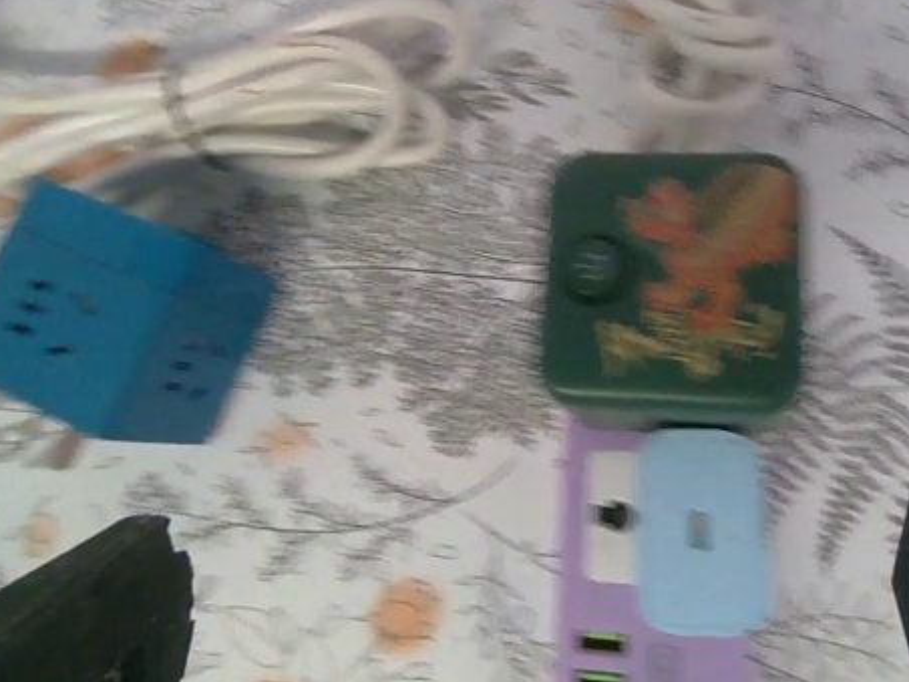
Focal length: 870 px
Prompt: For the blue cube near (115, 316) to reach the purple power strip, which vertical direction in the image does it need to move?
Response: down

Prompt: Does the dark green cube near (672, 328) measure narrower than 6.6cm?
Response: yes

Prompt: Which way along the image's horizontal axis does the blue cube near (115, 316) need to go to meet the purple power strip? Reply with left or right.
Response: right

